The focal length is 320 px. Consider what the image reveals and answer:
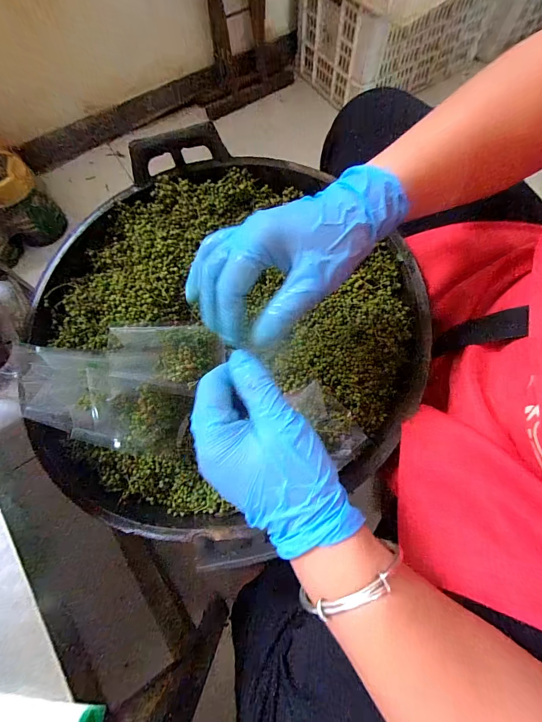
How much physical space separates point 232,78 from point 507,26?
86.3 centimetres

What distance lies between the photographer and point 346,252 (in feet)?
0.694

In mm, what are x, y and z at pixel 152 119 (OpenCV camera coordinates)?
(-354, -722, 960)

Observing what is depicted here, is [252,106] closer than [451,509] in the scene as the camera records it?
No

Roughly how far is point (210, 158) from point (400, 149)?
279mm

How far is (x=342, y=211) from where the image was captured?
210mm

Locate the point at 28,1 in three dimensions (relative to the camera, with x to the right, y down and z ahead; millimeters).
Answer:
(-559, -830, 741)

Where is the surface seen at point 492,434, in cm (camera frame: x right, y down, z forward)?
(19.4, 6.4, 28.1)

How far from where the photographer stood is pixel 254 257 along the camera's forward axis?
0.209 metres

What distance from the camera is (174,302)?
404 mm

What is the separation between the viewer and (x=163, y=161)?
41.6cm

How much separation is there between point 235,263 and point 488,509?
281 mm

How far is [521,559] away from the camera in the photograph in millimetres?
245

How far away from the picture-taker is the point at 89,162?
959 mm

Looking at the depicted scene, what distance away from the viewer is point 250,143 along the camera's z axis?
1094mm

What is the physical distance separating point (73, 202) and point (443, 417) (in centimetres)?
104.6

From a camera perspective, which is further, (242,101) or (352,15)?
(242,101)

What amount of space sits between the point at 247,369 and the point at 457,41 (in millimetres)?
1350

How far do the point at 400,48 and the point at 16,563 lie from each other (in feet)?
4.305

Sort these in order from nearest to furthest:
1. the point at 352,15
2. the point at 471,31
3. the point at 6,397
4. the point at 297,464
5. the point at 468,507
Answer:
the point at 297,464, the point at 468,507, the point at 6,397, the point at 352,15, the point at 471,31

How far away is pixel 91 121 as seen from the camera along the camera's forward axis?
90.2cm

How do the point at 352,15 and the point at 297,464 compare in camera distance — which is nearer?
the point at 297,464

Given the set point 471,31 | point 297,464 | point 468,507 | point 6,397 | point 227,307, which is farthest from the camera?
point 471,31
